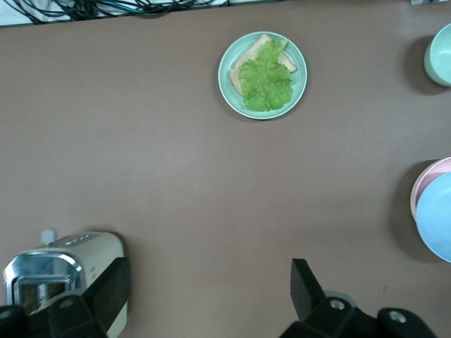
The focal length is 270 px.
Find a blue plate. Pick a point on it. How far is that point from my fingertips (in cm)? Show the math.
Where the fingertips would meet: at (210, 275), depth ≈ 16.4 cm
Blue plate: at (434, 202), depth ≈ 59.8 cm
Ahead = object depth - fingertip depth = 59.8 - 16.4 = 43.4 cm
Right of the fingertips ≈ 46.7 cm
Down from the fingertips ≈ 0.5 cm
Distance = sqrt(ahead^2 + right^2 + down^2) = sqrt(43.4^2 + 46.7^2 + 0.5^2) = 63.8 cm
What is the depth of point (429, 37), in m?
0.612
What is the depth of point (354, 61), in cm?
62.1
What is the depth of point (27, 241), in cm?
66.5
